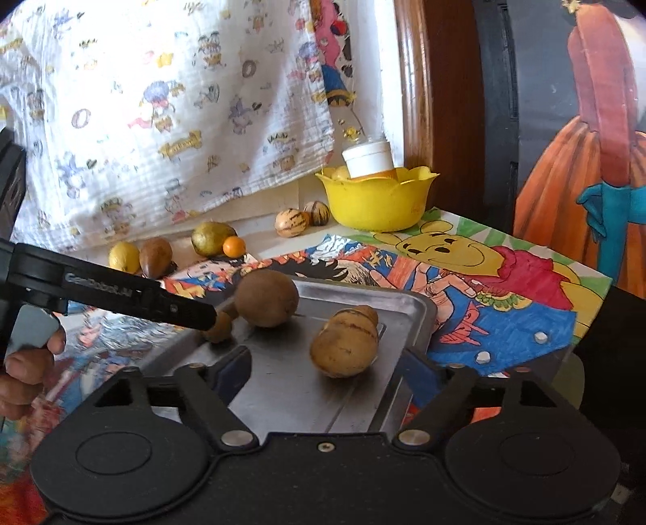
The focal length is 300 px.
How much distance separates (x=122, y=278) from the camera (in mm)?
112

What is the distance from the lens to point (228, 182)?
0.475 m

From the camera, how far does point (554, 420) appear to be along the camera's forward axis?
2.01 inches

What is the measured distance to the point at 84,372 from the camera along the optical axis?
7.73 inches

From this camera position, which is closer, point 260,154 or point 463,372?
point 463,372

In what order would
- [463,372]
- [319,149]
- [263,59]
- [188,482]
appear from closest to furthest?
1. [188,482]
2. [463,372]
3. [263,59]
4. [319,149]

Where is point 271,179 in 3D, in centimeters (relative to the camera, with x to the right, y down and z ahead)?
(-9.7, -17.3, 50.7)

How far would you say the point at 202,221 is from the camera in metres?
0.477

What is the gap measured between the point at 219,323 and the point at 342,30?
0.617 m

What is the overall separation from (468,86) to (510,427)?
0.732m

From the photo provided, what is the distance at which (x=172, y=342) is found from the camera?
237mm

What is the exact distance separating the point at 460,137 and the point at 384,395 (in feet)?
1.985

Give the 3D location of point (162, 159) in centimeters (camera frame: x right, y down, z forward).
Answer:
(-24.1, -17.5, 37.3)

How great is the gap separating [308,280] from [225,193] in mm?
255

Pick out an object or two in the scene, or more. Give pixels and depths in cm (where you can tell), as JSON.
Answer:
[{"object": "striped yellow fruit", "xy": [291, 223], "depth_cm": 49.1}, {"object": "small round brown fruit", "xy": [220, 326]}, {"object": "large brown fruit", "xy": [266, 298], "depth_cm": 25.6}]

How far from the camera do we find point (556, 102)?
1.377 feet

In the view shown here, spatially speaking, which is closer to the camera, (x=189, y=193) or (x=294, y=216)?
(x=189, y=193)

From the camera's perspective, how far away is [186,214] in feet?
1.478
